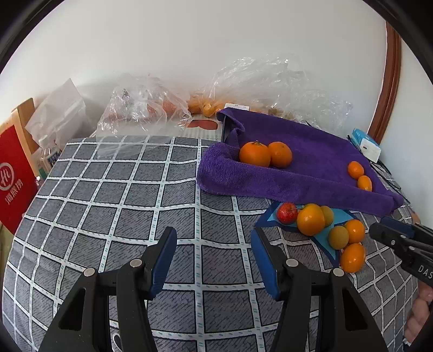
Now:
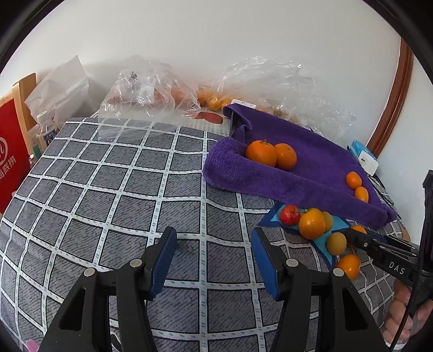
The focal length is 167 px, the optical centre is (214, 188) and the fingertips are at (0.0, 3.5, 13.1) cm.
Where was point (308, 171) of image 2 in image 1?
[305, 166]
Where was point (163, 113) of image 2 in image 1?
[157, 126]
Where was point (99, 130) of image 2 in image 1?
[98, 148]
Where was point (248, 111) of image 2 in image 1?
[240, 113]
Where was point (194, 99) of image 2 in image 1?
[185, 109]
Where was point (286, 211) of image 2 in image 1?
[282, 210]
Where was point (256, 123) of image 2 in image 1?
[249, 124]
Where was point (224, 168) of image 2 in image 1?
[216, 173]
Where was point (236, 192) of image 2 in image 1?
[231, 195]
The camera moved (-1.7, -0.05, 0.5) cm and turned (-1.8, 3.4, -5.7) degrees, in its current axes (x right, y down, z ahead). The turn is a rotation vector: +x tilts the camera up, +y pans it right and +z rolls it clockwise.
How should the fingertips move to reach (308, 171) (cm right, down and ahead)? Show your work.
In image 1: (305, 166)
Lens distortion: too large to triangulate
Depth by eye ≈ 25.1 cm
Right of the camera ≈ 16.1 cm
Down from the camera ≈ -2.8 cm
From the fingertips = (right, down, depth) - fingertips = (16.1, -2.8, 25.1) - (0.0, 3.5, 13.1) = (16.1, -6.3, 12.0) cm
Between the fingers? no
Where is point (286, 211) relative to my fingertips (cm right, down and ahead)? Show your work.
In image 1: (282, 210)
Lens distortion: small
Corrected for the turn = (282, 210) rotated by (1.8, -3.4, 5.7) degrees = (268, 210)
Shift in x = 268 - 286 = -18 px
Pixels from centre = 268 - 214 = 54 px
Depth = (focal length * move right - pixels from centre * move ahead) / shift = (167 * (-1.7) - 54 * 0.5) / (-18) = (-283.9 - 27) / (-18) = -310.9 / (-18) = 17.3 cm
Right of the camera ≈ 8.0 cm
Down from the camera ≈ 2.6 cm
From the fingertips = (right, down, depth) - fingertips = (8.0, 2.6, 17.3) - (0.0, 3.5, 13.1) = (8.0, -0.9, 4.2) cm
Between the fingers? no
